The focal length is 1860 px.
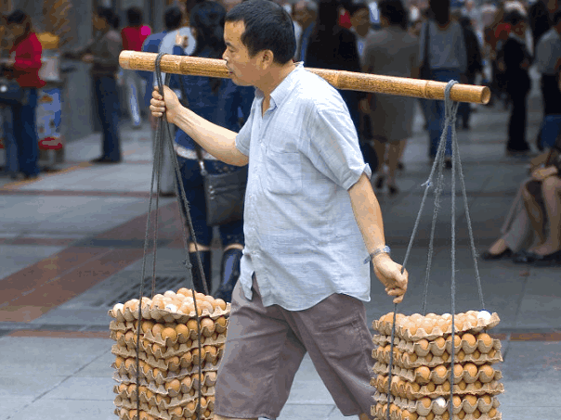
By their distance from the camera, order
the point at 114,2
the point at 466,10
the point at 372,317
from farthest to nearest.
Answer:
the point at 466,10 → the point at 114,2 → the point at 372,317

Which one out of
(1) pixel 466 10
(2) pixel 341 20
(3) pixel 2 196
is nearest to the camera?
(3) pixel 2 196

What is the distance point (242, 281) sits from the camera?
607 cm

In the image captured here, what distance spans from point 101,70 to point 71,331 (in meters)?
15.0

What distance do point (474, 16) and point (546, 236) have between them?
131 feet

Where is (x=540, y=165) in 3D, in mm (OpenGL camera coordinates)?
(1948, 335, -13961)

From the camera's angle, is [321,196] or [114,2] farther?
[114,2]

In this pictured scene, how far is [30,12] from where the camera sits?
27.0 meters

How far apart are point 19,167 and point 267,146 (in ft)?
58.4

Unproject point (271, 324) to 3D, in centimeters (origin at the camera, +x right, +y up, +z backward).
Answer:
(-3, -37, -604)

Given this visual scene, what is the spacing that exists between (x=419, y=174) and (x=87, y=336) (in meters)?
12.5

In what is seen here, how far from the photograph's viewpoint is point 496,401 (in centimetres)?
594

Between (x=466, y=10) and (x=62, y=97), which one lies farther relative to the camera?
(x=466, y=10)

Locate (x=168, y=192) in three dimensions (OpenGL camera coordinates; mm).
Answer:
(-1251, 197, -20799)

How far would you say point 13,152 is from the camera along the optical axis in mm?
23592

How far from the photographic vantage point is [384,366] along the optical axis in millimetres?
5890

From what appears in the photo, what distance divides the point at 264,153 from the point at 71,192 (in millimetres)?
15881

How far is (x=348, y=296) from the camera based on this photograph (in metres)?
5.89

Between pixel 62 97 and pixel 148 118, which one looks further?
pixel 148 118

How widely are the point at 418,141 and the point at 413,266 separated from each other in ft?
54.1

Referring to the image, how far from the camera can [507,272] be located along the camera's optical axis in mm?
13405

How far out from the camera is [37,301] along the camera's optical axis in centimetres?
1244

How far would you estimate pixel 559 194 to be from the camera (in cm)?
1340
